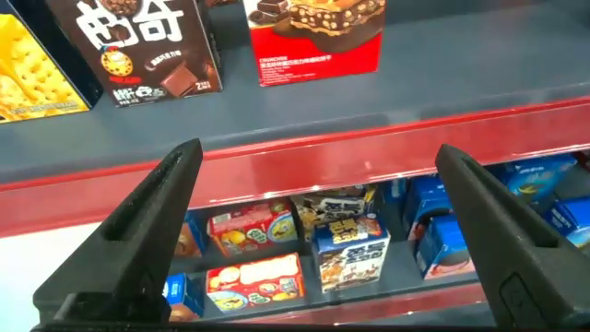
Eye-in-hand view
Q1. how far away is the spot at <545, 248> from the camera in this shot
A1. ~7.3 cm.

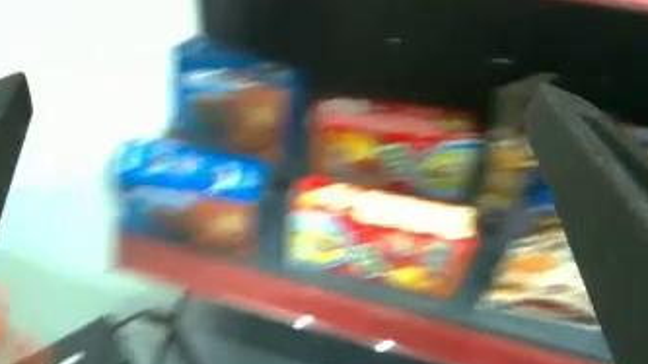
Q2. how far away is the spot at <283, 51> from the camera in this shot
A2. ~64.2 cm.

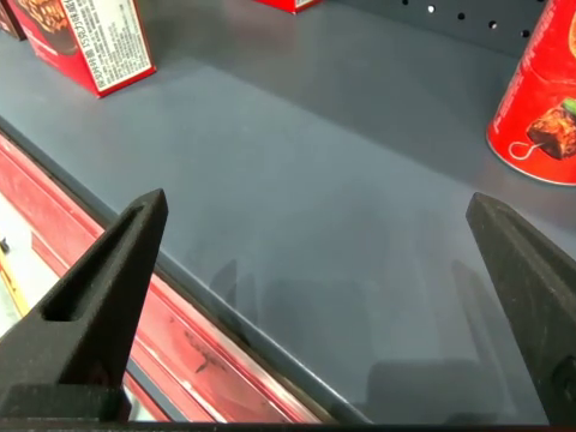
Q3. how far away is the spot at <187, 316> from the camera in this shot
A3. ~18.3 cm.

